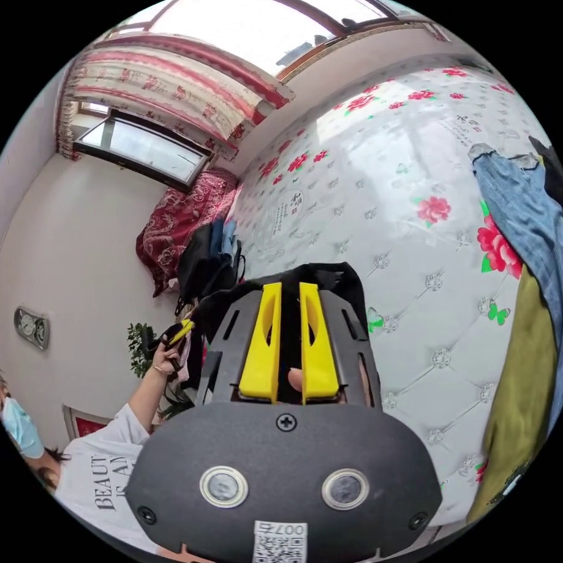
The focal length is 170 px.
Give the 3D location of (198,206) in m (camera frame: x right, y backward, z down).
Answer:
(-0.709, -1.309, -0.649)

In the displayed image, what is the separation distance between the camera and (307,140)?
0.822 metres

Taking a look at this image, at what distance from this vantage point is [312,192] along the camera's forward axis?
0.603 meters

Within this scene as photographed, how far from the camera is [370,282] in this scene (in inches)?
13.18

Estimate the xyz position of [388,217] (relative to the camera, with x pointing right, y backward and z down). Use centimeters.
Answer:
(25.1, -34.7, -15.4)

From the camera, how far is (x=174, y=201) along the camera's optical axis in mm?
1255

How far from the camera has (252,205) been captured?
1024 millimetres

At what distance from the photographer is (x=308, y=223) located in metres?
0.558

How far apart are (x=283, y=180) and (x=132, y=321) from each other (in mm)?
1639

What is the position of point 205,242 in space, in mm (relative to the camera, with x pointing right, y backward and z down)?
(-314, -663, -164)

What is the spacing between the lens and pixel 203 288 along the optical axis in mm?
796

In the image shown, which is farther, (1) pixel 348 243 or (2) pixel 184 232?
(2) pixel 184 232

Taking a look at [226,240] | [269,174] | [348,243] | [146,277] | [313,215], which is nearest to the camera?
[348,243]

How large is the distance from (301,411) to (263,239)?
0.755m

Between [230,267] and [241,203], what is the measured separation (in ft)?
2.288

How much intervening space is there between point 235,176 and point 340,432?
1949mm

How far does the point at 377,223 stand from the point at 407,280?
0.533 feet

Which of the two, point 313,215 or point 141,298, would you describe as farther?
point 141,298

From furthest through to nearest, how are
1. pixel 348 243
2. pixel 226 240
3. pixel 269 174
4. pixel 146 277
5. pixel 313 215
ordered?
pixel 146 277 → pixel 269 174 → pixel 226 240 → pixel 313 215 → pixel 348 243

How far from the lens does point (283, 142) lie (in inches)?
42.92

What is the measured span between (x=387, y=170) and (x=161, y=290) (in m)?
1.782

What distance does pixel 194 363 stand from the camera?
794 millimetres

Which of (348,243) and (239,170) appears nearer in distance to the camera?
(348,243)
